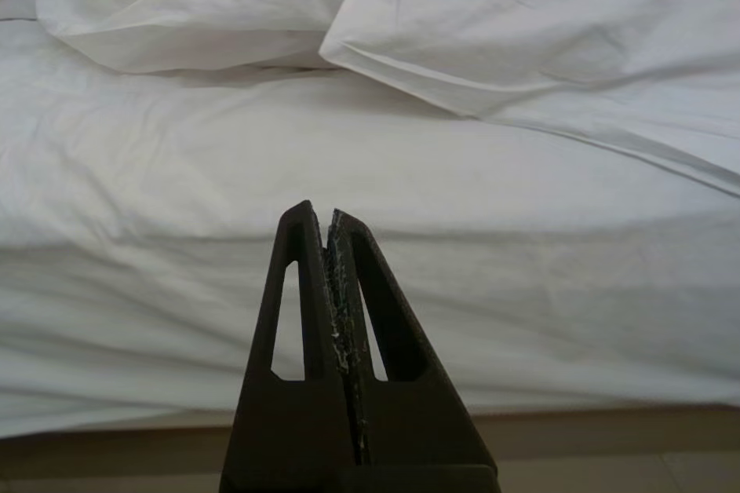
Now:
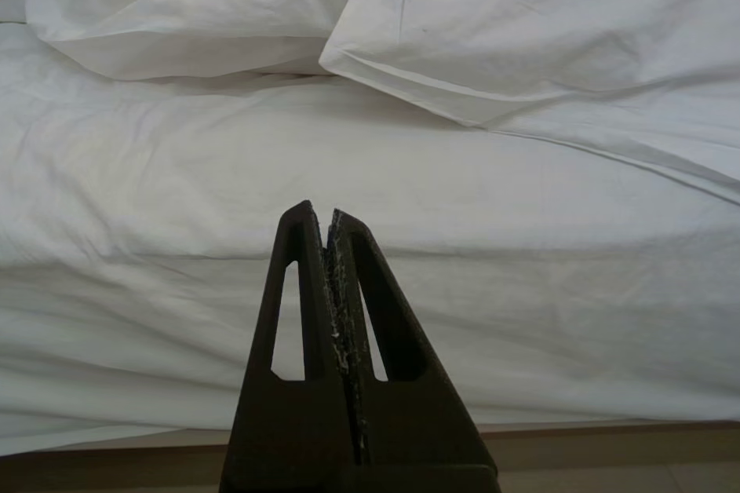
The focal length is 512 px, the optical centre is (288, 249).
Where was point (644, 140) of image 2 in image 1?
[630, 129]
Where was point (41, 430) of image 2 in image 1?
[51, 411]
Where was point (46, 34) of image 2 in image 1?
[57, 29]
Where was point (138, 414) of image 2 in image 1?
[144, 395]
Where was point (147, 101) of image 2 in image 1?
[154, 93]
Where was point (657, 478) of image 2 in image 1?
[652, 467]
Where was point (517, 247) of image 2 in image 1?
[509, 230]
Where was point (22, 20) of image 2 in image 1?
[32, 17]
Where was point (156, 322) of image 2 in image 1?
[163, 303]
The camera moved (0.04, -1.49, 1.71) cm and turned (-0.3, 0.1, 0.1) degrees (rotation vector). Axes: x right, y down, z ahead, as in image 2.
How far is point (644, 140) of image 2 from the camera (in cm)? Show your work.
Same point in image 1: (630, 129)
Lens distortion: small
With the camera's turn undone = (630, 129) rotated by (0.3, -0.1, -0.1) degrees = (629, 126)
Shift in x = 629 − 644 = -15 px
Pixels from centre = 629 − 288 = 341 px
Depth = (focal length × move right − pixels from centre × move ahead) ÷ shift = (512 × 0.04 − 341 × 1.71) ÷ (-15) = (20.48 − 583.11) ÷ (-15) = -562.63 ÷ (-15) = 37.5 cm
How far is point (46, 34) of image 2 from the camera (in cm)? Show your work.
Same point in image 1: (57, 29)
Lens distortion: small
With the camera's turn undone = (57, 29) rotated by (0.3, -0.1, -0.1) degrees = (55, 26)
Shift in x = 55 − 46 = 9 px, too small to triangulate
Depth by eye ≈ 51.4 cm
